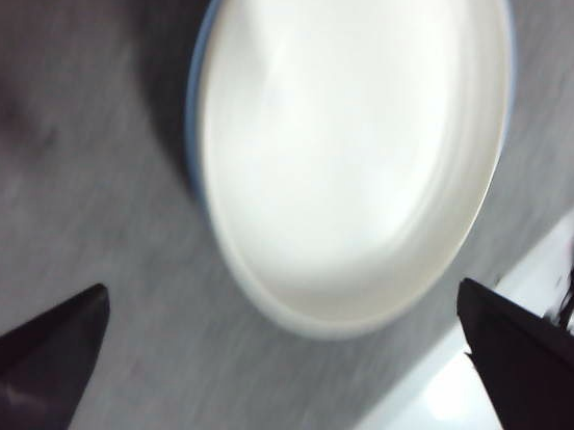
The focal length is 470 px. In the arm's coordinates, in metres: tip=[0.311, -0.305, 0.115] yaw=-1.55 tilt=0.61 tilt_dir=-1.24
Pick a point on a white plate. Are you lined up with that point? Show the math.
White plate: pixel (350, 86)
Spot straight below the gripper: (165, 219)
Offset right in the picture ≈ 0.094 m
Offset up in the picture ≈ 0.055 m
Picture right, in the arm's axes = (cos(yaw), sin(yaw)) = (cos(-1.55), sin(-1.55)) = (0.021, -1.000)
Picture up, in the arm's axes = (-sin(yaw), cos(yaw)) = (1.000, 0.021)
Move = offset right * picture right + offset up * picture up = 0.094 * (0.021, -1.000) + 0.055 * (1.000, 0.021) = (0.057, -0.093) m
Goal = tip + move = (0.311, -0.305) + (0.057, -0.093) = (0.368, -0.398) m
Distance to move = sqrt(0.057^2 + (-0.093)^2) = 0.109 m
Lined up (within 0.02 m)? 0.109 >= 0.02, so no
